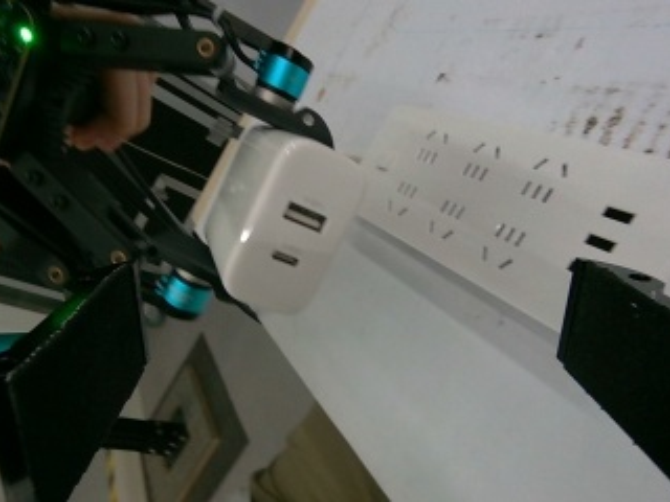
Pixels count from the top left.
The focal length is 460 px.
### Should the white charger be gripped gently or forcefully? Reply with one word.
Gently

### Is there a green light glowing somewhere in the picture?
Yes, at the upper left.

### Give the depth of the spot seen at column 530, row 224 relative to the camera. I need it in cm. Number only.
23.2

### Which of the spot at pixel column 434, row 249 and the charger seen at column 283, row 224 is at the front, depth-wise?
charger seen at column 283, row 224

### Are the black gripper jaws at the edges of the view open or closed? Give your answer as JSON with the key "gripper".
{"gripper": "open"}

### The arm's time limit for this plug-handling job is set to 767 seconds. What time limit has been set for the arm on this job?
The time limit is set to 767 seconds.

